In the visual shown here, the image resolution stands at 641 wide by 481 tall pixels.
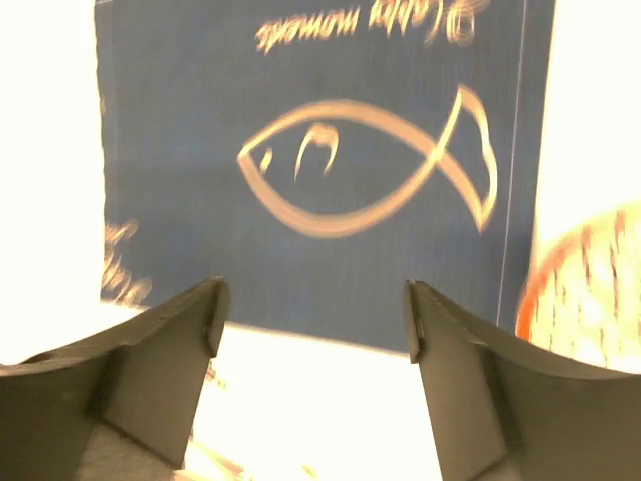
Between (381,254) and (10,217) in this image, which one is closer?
(381,254)

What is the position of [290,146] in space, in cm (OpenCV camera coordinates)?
(-3.5, -8.3, 35.8)

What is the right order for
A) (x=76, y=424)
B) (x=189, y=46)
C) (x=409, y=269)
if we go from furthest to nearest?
(x=189, y=46) → (x=409, y=269) → (x=76, y=424)

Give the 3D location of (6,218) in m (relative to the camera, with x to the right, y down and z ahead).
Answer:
(-0.461, -0.027, 0.555)

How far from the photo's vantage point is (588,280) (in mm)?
271

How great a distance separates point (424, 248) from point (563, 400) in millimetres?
275

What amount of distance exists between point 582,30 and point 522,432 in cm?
29.8

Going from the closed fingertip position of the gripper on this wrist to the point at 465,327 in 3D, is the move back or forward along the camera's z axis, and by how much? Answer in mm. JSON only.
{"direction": "back", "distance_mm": 53}

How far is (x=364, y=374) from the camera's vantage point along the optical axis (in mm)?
356

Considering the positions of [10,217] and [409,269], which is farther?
[10,217]

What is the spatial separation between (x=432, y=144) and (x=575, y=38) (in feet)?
0.378

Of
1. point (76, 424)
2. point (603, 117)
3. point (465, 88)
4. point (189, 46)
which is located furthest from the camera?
point (189, 46)

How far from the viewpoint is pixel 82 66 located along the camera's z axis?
45.7cm

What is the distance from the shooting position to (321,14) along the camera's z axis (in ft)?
1.092

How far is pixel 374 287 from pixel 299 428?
0.171m

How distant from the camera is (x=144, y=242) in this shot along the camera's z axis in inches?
17.56

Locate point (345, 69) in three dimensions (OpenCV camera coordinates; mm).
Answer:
(13, -141, 330)

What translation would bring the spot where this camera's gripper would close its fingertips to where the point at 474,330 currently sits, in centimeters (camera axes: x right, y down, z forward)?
(4.0, 0.3, -5.6)

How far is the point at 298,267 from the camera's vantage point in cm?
36.8

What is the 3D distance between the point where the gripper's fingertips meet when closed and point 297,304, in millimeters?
230

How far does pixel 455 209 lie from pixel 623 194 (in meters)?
0.110

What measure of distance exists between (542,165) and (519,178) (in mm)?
17

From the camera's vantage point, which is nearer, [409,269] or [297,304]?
[409,269]

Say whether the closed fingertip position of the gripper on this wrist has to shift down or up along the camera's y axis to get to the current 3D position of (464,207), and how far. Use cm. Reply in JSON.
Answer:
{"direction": "up", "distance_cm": 4.2}

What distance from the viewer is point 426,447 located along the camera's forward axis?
0.340m

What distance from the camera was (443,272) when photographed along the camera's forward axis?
1.037 feet

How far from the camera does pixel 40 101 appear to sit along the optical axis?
0.495m
